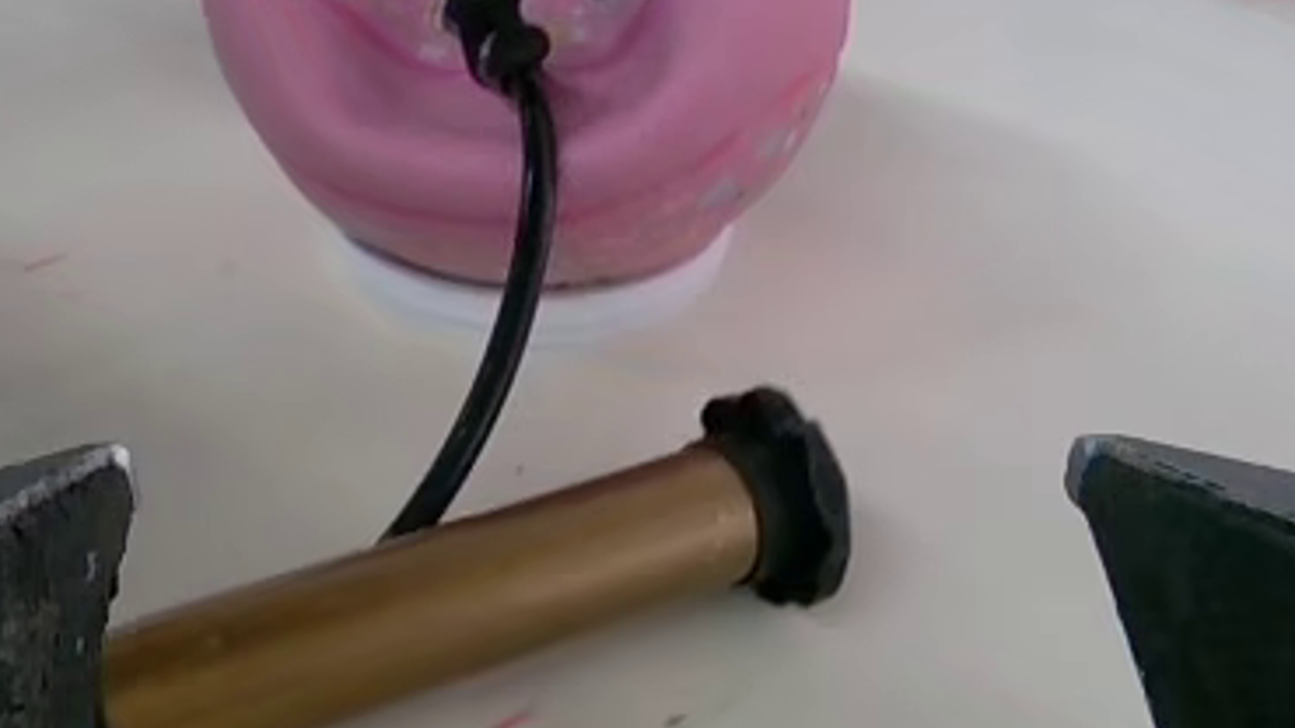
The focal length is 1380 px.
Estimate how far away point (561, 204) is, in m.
0.314
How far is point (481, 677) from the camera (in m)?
0.270
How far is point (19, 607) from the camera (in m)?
0.080
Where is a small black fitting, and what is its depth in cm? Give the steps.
Pixel: (778, 453)
Endpoints: (751, 391), (819, 601)
Size in the image = √((819 − 751)² + (601 − 391)²) = 221 px
Real size ≈ 4.4 cm
Distance from the camera = focal length × real size / size in the image = 1380 × 4.4 / 221 = 27.5 cm
